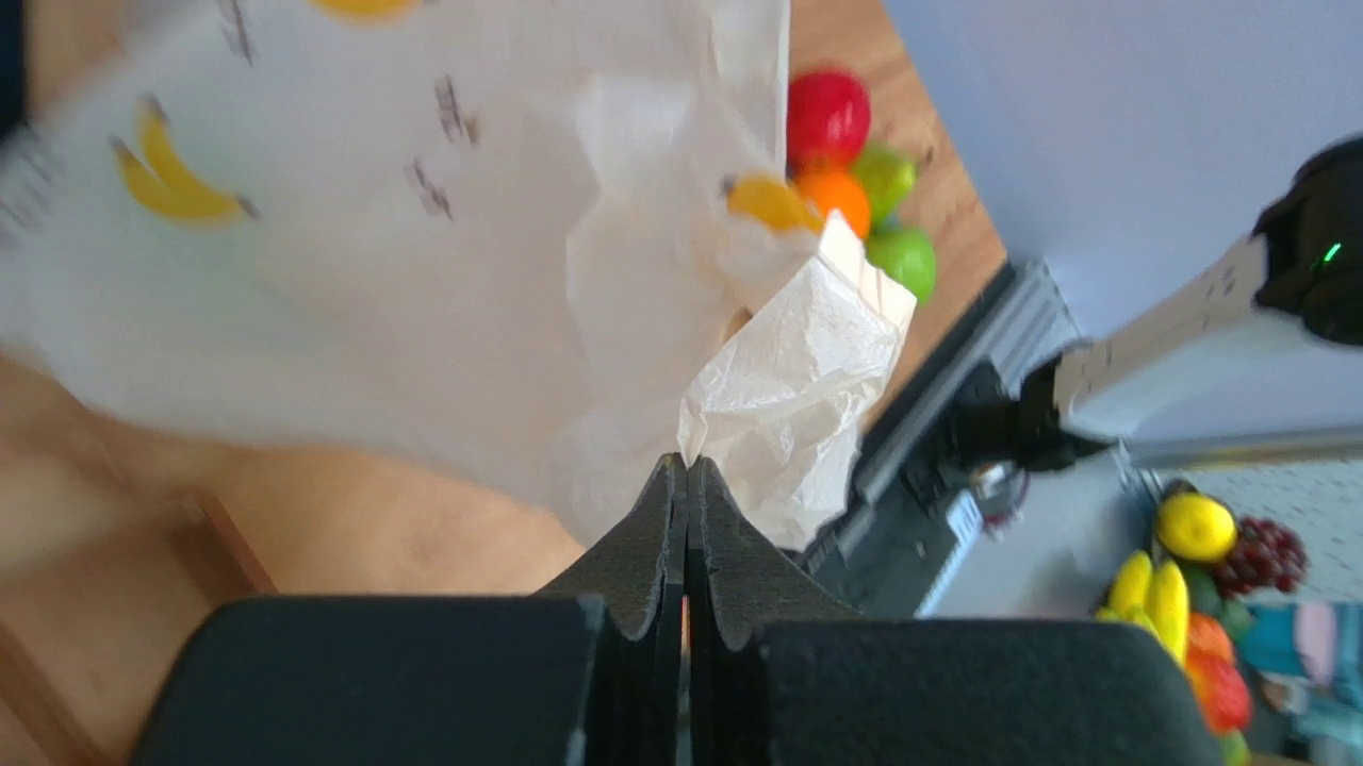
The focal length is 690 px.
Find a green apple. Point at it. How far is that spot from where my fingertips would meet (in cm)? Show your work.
Where the fingertips would meet: at (687, 477), depth: about 14.9 cm
Green apple: at (901, 253), depth: about 54.3 cm
Forward = object depth - fingertip depth = 54.3 - 14.9 = 39.4 cm
Right of the fingertips: about 16.6 cm
Down from the fingertips: about -12.6 cm
Total distance = sqrt(forward^2 + right^2 + down^2) = sqrt(39.4^2 + 16.6^2 + (-12.6)^2) = 44.6 cm
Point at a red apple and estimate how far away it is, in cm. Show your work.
Pixel: (831, 102)
Opposite edges: (828, 69), (828, 163)
Size in pixels = 163 - 69 = 94 px
Actual size: about 6.9 cm
Distance = focal length * actual size / size in pixels = 690 * 6.9 / 94 = 50.6 cm
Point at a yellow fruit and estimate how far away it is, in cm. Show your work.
Pixel: (1195, 525)
Opposite edges: (1192, 559), (1201, 495)
Size in pixels = sqrt((1201 - 1192)^2 + (559 - 495)^2) = 65 px
Actual size: about 7.9 cm
Distance = focal length * actual size / size in pixels = 690 * 7.9 / 65 = 83.9 cm
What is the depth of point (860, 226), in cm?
53.4
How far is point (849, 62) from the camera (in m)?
0.68
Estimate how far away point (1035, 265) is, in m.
0.84
